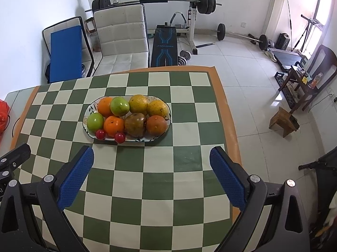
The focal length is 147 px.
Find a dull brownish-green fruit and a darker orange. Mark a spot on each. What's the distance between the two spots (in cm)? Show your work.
Dull brownish-green fruit: pixel (135, 125), depth ≈ 37.2 cm
Darker orange: pixel (156, 125), depth ≈ 36.6 cm
Difference in the image plane ≈ 5.3 cm
Depth difference = 37.2 - 36.6 = 0.6 cm
Distance = √(difference in the image plane² + depth difference²) = √(5.3² + 0.6²) = 5.3 cm
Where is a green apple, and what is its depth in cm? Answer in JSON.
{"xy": [95, 121], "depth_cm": 39.7}
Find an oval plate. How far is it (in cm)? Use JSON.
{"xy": [88, 108], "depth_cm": 46.1}
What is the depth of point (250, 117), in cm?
121.0
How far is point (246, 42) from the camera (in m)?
2.033
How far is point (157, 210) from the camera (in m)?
0.300
